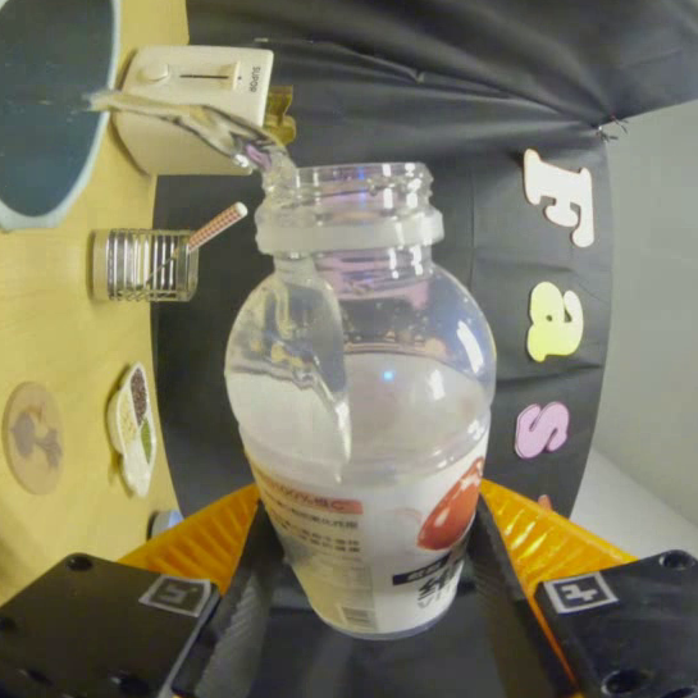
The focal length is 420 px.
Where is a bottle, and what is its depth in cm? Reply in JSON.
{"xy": [359, 349], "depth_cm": 8.1}
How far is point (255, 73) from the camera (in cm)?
33.3
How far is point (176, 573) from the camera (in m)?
0.07
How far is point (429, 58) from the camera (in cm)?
83.8
